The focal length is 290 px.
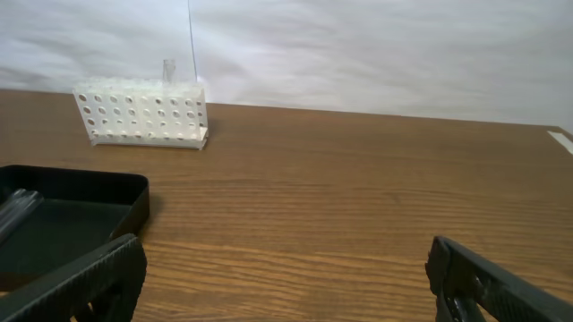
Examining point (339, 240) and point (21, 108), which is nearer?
point (339, 240)

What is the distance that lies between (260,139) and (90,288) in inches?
17.47

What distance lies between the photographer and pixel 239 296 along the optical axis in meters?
0.267

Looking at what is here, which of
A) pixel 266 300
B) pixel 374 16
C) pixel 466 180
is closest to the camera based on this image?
pixel 266 300

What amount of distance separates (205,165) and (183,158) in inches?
1.64

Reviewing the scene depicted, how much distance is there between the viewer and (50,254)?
11.52 inches

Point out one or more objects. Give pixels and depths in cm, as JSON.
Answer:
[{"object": "tube", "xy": [15, 213], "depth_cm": 32.6}]

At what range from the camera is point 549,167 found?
48.5cm

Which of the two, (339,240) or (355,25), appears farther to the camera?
(355,25)

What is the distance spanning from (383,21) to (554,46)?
32.2 cm

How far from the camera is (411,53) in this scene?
0.557m

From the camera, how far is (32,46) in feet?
1.919

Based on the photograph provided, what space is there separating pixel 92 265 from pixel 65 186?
0.340 metres

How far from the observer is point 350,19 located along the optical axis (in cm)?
53.0

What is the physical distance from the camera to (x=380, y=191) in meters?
0.407

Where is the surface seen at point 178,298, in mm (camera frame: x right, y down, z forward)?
(-96, 121, 263)

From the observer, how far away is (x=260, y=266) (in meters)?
0.295

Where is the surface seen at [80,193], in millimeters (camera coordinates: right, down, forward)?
(-246, 36, 350)
